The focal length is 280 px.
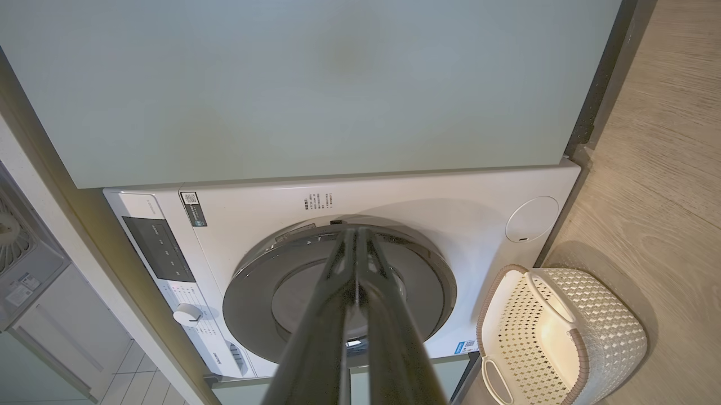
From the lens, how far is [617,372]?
384mm

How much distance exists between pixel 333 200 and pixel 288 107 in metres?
0.162

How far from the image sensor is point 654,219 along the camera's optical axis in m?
0.395

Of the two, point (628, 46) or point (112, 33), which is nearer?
point (112, 33)

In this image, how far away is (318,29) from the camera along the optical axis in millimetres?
331

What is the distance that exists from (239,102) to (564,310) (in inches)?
21.83

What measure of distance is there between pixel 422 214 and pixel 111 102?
1.584ft

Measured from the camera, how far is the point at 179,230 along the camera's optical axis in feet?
1.495

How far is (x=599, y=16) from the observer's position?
0.356 m

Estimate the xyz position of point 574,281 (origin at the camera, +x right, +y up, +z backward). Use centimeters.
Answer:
(38.1, -13.9, -47.1)

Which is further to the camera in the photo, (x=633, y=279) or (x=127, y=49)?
(x=633, y=279)

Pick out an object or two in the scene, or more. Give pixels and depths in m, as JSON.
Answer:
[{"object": "door", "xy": [253, 292], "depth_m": 0.537}]

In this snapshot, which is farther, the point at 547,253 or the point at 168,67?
the point at 547,253

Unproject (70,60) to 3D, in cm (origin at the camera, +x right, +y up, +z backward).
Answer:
(-34.1, 17.0, -30.7)

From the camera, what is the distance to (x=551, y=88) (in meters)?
0.402

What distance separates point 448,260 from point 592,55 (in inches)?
16.41

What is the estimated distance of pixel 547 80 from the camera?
1.297 feet

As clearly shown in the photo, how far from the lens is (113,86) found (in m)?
0.330
